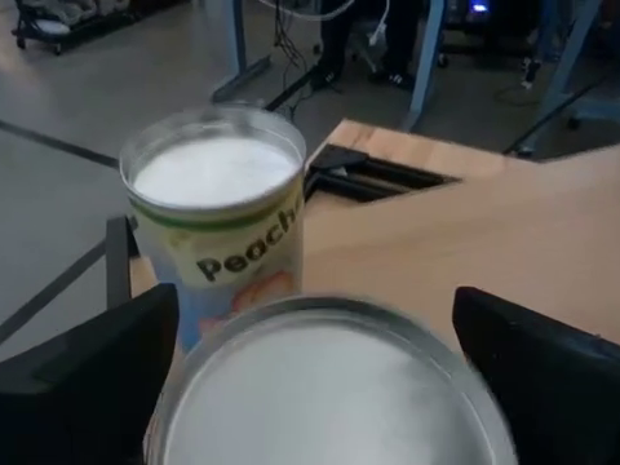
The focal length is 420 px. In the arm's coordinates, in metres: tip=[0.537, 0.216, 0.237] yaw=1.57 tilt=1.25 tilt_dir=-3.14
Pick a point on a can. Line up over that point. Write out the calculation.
Can: pixel (324, 382)
Where the gripper would land: (320, 459)
Gap right in the picture ~ -0.003 m
Gap up in the picture ~ -0.028 m (measured in the arm's xy plane; from this camera angle, the point appears above the landing spot)
Picture right, in the arm's axes = (cos(yaw), sin(yaw)) = (cos(1.57), sin(1.57)) = (0.001, 1.000)
Picture up, in the arm's axes = (-sin(yaw), cos(yaw)) = (-1.000, 0.001)
Move = gap right * picture right + gap up * picture up = -0.003 * (0.001, 1.000) + (-0.028) * (-1.000, 0.001) = (0.028, -0.003) m
Target = tip + move = (0.537, 0.216) + (0.028, -0.003) = (0.565, 0.213) m
Length of the move = sqrt(0.028**2 + (-0.003)**2) = 0.028 m
Lined up before moving (within 0.02 m)? 0.028 >= 0.02, so no
